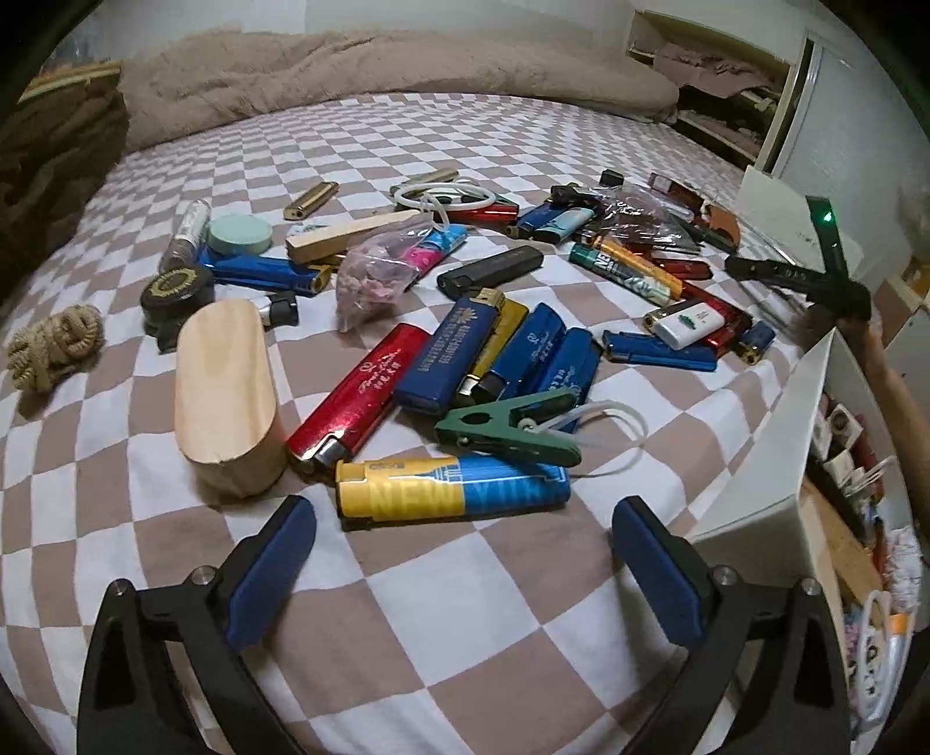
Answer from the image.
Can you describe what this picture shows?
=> A gripper with two dark fingers reaches over a checkered cloth scattered with lighters, a wooden block, a coil of rope and other small items, with an open white box at the right.
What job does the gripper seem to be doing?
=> It seems to be picking up or sorting small items, perhaps into the white box.
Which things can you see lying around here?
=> There are lighters, wooden pieces, a bundle of rope, a green clip, a crumpled plastic bag, white cable loops and a white box of odds and ends.
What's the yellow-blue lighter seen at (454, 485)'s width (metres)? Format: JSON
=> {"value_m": 0.02}
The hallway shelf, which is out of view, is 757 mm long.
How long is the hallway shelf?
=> 757 mm
